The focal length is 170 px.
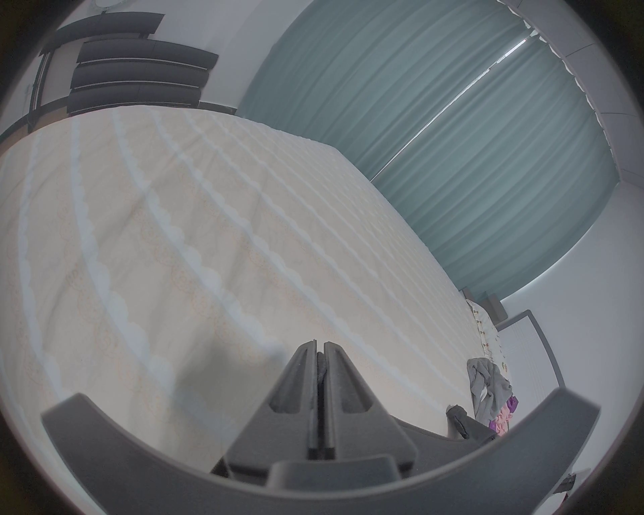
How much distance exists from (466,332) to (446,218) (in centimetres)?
96.9

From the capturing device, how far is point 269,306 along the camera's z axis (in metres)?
0.16

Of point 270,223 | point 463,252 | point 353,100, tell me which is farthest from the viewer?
point 463,252

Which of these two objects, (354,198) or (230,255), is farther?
(354,198)

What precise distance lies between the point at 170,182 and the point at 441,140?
1601mm

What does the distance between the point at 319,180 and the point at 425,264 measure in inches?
24.10

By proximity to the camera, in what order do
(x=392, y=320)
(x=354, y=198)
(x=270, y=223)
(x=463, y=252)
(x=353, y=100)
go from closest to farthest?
(x=270, y=223) → (x=392, y=320) → (x=354, y=198) → (x=353, y=100) → (x=463, y=252)

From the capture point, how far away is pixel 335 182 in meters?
0.54

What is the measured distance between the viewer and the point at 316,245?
271 millimetres

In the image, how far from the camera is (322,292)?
22.1cm

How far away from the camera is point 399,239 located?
2.101 ft

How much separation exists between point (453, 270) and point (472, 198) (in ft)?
2.18

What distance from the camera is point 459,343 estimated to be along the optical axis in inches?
18.57

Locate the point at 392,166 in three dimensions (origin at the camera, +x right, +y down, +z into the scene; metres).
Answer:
(0.576, -0.733, 1.246)

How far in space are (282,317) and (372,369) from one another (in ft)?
0.45

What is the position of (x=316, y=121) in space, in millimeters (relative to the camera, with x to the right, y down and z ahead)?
(-42, -1235, 1334)

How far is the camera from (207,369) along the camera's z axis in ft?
0.33

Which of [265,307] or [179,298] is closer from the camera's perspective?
[179,298]

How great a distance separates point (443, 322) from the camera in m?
0.47

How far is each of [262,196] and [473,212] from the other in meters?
1.60

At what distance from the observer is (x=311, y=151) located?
0.62 metres

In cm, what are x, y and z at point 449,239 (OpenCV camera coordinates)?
(110.6, -15.3, 128.0)

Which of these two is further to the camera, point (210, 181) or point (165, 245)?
point (210, 181)
